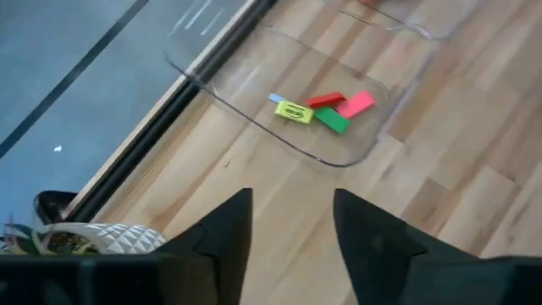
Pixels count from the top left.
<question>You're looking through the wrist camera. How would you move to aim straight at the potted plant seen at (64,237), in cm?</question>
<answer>Left: 20.1 cm, down: 10.0 cm</answer>
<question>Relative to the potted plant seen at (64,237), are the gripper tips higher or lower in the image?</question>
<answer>Higher</answer>
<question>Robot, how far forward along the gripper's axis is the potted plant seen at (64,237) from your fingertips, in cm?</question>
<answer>11.0 cm</answer>
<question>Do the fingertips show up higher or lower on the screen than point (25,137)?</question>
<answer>Lower</answer>
